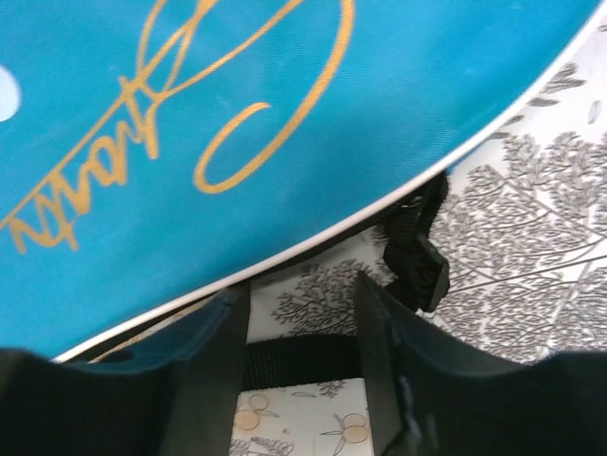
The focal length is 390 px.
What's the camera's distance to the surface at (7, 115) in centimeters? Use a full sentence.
The camera's distance to the surface at (7, 115) comes out to 11.9 cm.
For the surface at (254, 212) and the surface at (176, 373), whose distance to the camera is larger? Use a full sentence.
Of the surface at (254, 212) and the surface at (176, 373), the one sitting further away is the surface at (254, 212).
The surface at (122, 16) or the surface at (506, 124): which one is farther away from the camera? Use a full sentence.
Of the two, the surface at (122, 16) and the surface at (506, 124), the farther is the surface at (506, 124).
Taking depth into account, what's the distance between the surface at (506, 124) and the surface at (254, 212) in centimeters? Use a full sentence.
In the real scene, the surface at (506, 124) and the surface at (254, 212) are separated by 9.3 cm, point to point.
